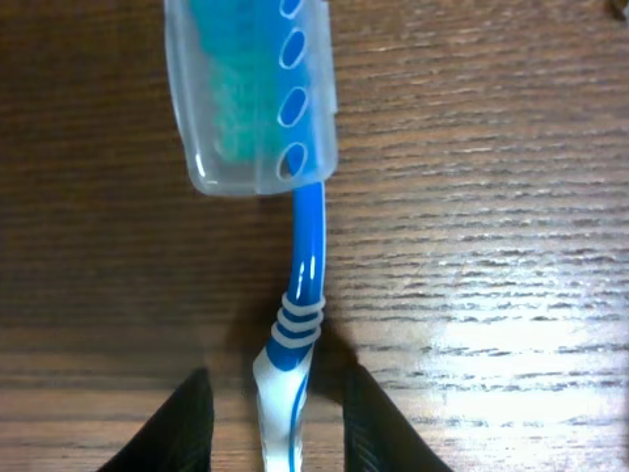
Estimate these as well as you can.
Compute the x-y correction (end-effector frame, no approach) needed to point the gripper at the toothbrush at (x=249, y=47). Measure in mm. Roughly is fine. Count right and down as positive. -3, -70
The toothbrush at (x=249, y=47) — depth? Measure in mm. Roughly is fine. 70
